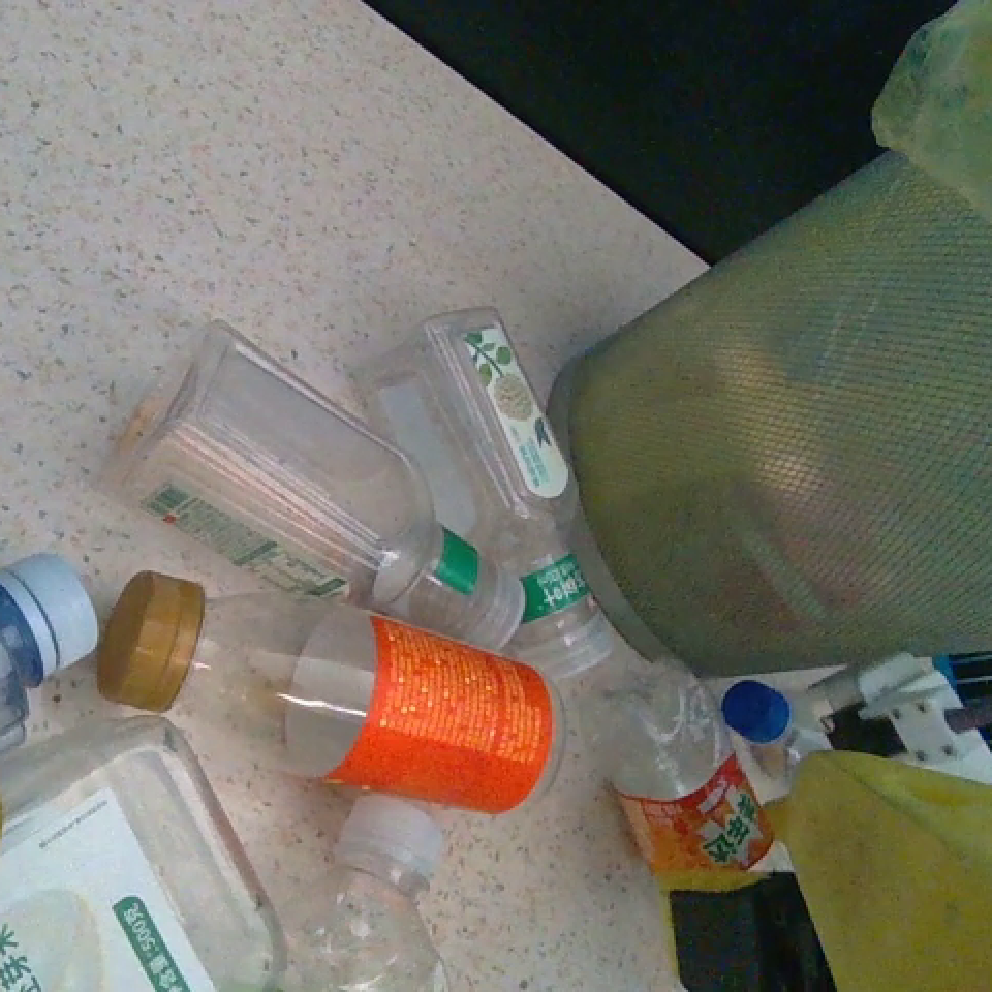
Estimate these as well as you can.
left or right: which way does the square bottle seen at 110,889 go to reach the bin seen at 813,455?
Right.

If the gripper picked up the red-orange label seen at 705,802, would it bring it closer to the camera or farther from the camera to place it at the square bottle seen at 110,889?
Closer.

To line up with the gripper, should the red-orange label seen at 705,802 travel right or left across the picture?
Left.

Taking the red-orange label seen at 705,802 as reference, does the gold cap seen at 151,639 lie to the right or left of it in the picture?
Left.

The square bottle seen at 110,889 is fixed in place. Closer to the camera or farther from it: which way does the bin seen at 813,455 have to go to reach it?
Closer.

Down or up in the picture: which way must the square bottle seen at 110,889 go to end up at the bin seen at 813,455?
Up.

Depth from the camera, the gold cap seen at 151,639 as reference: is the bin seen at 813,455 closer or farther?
Farther.

